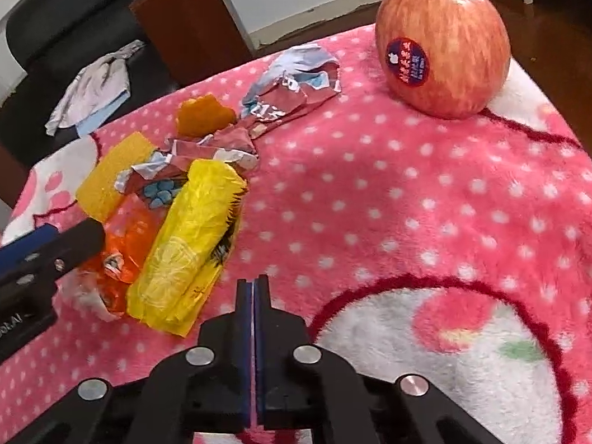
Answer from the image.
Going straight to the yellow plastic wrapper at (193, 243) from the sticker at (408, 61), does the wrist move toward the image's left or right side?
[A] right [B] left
B
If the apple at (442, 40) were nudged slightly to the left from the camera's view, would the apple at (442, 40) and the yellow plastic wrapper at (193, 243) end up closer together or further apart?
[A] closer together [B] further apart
A
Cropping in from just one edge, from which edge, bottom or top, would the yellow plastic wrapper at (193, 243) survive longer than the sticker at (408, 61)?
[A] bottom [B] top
B
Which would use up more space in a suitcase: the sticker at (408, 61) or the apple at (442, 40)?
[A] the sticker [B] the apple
B
